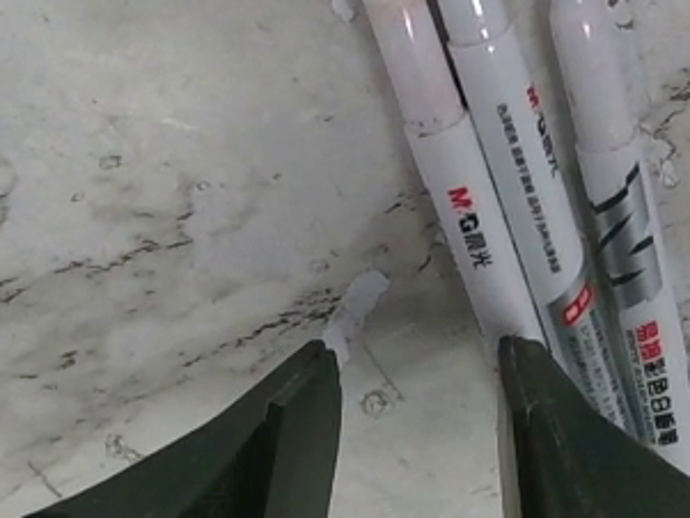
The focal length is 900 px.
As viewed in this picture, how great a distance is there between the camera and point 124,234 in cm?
15.0

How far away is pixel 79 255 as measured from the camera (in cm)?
15.2

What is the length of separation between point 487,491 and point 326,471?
58 mm

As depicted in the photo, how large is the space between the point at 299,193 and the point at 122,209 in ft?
0.092

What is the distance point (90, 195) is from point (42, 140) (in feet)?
0.036

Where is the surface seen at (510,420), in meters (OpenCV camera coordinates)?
(0.022, 0.022, 0.119)

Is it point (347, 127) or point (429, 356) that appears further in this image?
point (429, 356)

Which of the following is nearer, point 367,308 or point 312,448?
point 312,448

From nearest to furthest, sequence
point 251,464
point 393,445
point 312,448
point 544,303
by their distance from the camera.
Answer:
point 251,464, point 312,448, point 544,303, point 393,445

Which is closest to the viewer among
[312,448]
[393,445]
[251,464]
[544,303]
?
[251,464]

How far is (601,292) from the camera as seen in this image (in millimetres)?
150

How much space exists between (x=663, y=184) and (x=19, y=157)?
10.1 cm

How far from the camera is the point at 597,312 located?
0.150 metres

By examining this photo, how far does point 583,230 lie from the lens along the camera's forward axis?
0.145 metres

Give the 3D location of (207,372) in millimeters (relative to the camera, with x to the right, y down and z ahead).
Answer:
(-24, 20, 165)

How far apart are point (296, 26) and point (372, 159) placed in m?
0.024

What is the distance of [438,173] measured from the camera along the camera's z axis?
0.132m

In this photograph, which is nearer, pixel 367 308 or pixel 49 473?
pixel 367 308

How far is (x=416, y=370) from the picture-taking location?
164 mm

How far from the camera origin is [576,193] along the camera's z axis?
0.142 metres

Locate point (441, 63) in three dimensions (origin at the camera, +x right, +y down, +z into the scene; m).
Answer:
(0.014, -0.027, 0.125)

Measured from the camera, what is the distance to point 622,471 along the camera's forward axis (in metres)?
0.087

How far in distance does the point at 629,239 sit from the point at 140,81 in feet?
0.255
